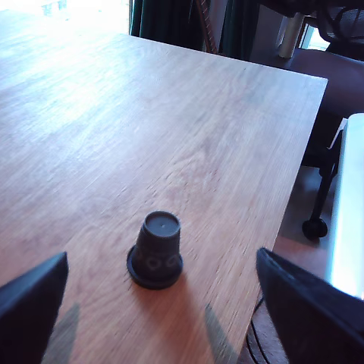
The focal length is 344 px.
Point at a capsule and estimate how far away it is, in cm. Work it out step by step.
Location: (156, 249)
Opposite edges: (154, 212), (154, 289)
Apparent size = 289 − 212 = 77 px
Physical size ≈ 4.8 cm
Depth = focal length × physical size / apparent size = 344 × 4.8 / 77 = 21.4 cm
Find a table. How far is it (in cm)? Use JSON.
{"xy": [16, 114], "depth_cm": 37.1}
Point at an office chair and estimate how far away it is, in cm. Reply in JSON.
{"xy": [341, 68], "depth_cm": 107.0}
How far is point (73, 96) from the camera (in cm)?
41.1
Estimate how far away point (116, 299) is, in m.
0.208
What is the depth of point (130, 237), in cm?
24.6
